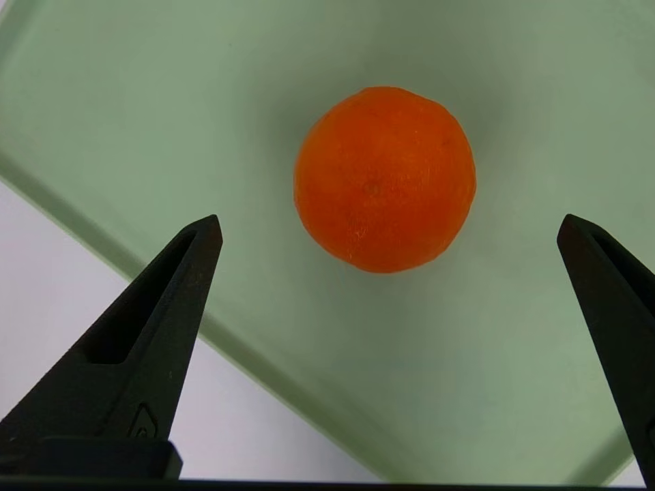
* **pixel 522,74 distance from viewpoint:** 21.0 centimetres
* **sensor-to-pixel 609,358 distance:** 9.0 centimetres
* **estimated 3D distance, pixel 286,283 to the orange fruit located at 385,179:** 10.3 centimetres
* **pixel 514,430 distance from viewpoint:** 22.9 centimetres
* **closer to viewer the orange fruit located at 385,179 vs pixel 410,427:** the orange fruit located at 385,179
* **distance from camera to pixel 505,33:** 20.9 centimetres
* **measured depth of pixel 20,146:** 24.5 centimetres
